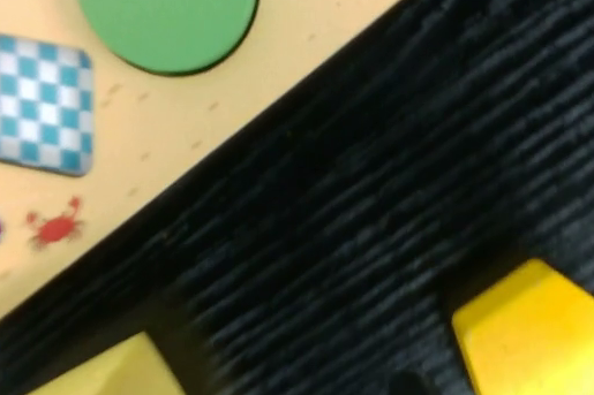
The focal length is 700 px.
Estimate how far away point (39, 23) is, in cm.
15.1
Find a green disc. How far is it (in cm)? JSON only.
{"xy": [168, 13], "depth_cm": 14.2}
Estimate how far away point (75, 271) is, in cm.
16.0
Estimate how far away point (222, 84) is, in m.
0.153
